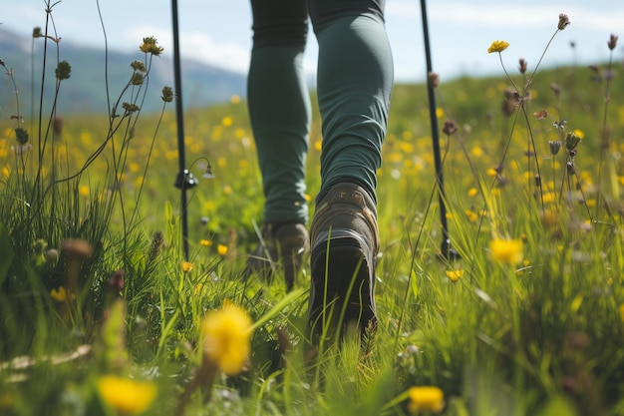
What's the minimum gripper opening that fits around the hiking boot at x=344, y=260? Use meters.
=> 0.101m
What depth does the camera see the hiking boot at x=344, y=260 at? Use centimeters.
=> 153.8cm
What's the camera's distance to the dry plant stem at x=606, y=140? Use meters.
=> 1.408m
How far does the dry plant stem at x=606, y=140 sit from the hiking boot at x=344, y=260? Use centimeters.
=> 42.8cm
